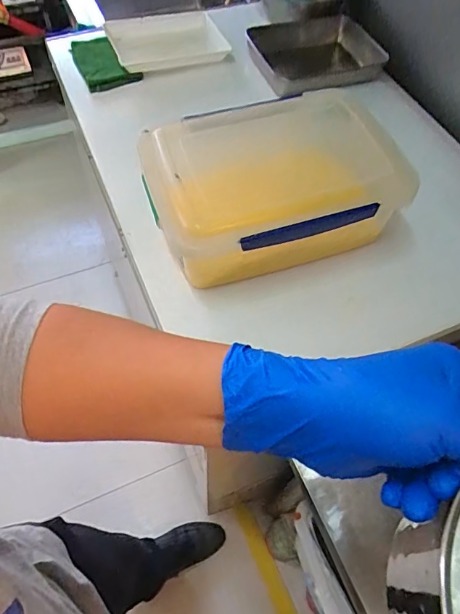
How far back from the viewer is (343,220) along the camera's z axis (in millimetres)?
600

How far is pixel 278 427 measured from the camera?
9.07 inches

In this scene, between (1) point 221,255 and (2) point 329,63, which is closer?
(1) point 221,255

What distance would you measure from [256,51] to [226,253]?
67.2 centimetres

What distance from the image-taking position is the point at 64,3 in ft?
6.134

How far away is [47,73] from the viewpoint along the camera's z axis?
224.7cm

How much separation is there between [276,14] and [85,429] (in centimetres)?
114.0

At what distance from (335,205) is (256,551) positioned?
105.3 cm

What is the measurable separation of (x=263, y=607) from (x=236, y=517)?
0.231 m

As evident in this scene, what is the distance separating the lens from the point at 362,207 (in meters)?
0.601

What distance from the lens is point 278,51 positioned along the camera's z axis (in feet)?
3.466

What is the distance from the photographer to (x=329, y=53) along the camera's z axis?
1102 mm

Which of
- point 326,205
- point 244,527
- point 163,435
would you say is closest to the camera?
point 163,435

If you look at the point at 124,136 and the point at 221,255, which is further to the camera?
the point at 124,136

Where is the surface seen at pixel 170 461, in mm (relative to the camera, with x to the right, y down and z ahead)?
(-183, 478, 1402)

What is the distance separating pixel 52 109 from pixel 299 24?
168.1cm

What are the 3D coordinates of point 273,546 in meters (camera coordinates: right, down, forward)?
(0.119, 0.660, 1.249)

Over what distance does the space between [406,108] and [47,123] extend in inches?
79.79

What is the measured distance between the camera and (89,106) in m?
0.968

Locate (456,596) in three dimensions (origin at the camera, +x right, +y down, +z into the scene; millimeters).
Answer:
(125, 159, 248)

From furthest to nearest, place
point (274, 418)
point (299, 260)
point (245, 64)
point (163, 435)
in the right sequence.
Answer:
point (245, 64)
point (299, 260)
point (163, 435)
point (274, 418)

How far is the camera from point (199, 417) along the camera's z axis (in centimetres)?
25.2

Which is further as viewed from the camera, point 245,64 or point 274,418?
point 245,64
